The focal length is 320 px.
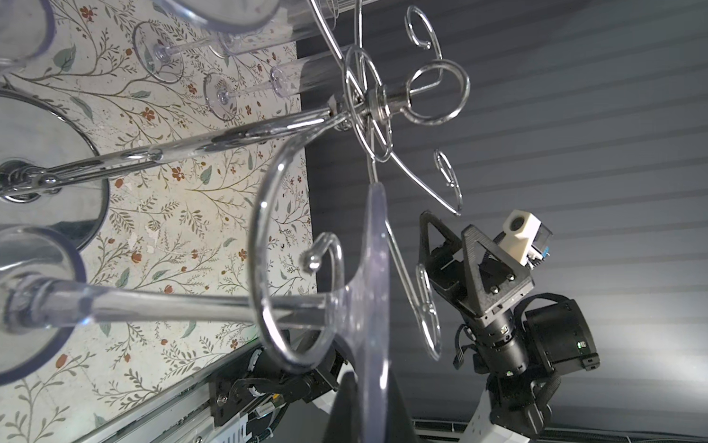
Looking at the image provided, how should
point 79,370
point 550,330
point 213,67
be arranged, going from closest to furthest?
point 79,370 < point 550,330 < point 213,67

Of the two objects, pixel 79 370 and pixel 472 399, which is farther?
pixel 472 399

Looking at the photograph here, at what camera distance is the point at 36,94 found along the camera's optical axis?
0.986ft

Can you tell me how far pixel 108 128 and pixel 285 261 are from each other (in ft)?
1.236

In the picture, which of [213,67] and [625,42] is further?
[625,42]

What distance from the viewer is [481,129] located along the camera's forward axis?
0.719 meters

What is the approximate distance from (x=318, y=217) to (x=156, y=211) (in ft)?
1.566

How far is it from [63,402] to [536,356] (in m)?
0.493

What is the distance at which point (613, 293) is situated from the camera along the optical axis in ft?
2.092

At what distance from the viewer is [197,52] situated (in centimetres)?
48.6

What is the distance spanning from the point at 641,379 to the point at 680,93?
53.8cm

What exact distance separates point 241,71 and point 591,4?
739mm

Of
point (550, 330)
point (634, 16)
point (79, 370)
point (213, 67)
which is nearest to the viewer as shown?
point (79, 370)

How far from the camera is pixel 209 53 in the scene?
0.509m

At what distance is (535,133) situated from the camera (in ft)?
2.234

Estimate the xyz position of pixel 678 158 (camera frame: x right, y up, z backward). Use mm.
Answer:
(642, 116, -596)

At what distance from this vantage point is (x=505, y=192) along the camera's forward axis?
0.703m

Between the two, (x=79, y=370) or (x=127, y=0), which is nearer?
(x=79, y=370)

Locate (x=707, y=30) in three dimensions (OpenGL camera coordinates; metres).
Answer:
(0.692, 0.349, -0.577)

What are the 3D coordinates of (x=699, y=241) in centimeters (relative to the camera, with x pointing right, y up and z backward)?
(66.9, -3.5, -58.8)

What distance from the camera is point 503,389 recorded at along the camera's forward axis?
16.46 inches

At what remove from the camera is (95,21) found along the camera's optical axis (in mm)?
353

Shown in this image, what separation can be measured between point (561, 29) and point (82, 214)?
34.76 inches
